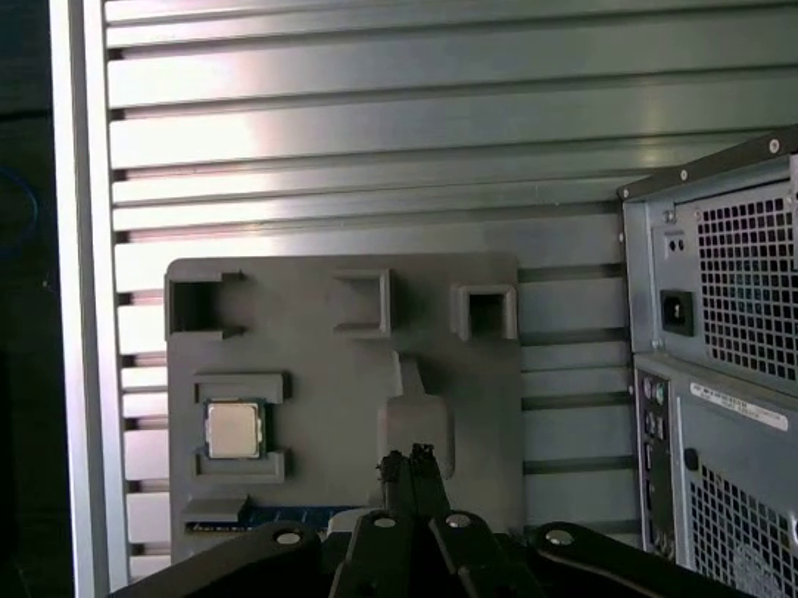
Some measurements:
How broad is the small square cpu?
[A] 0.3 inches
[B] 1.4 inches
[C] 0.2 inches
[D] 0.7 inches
[B]

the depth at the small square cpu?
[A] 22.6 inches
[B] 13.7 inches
[B]

